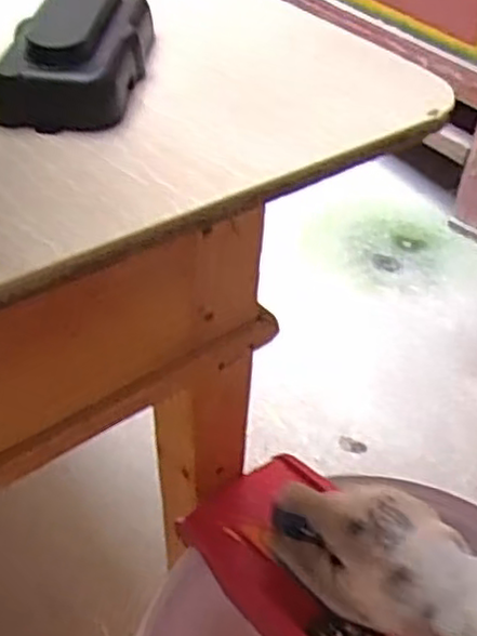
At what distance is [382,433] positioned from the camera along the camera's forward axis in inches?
40.18

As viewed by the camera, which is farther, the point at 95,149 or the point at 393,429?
the point at 393,429

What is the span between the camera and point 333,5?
4.674 ft

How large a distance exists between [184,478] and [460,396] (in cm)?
68.7

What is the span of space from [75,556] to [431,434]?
500 millimetres

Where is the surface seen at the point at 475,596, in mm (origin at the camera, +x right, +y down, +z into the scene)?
(119, 140, 371)

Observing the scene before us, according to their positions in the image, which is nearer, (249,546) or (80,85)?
(80,85)

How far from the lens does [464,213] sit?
1336 mm

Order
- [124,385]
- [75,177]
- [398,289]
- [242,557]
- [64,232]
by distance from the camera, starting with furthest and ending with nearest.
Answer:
[398,289]
[242,557]
[124,385]
[75,177]
[64,232]

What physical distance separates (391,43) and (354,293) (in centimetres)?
48.2

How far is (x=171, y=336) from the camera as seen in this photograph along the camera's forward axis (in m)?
0.389

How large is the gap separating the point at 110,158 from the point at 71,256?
0.059 m

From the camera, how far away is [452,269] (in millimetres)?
1292

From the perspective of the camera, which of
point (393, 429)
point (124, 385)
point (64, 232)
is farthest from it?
point (393, 429)

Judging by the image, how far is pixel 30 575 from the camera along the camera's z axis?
2.685ft

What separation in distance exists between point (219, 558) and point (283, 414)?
55.6 centimetres

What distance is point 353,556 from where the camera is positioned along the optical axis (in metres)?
0.405

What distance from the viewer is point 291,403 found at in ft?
3.389

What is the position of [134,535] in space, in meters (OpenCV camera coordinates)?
(-0.125, 0.263, 0.894)

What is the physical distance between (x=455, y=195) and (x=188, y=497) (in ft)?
3.297

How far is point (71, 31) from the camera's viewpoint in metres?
0.276

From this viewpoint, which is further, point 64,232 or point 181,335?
point 181,335

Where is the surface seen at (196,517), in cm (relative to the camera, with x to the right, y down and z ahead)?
(-2.8, 13.2, 49.0)
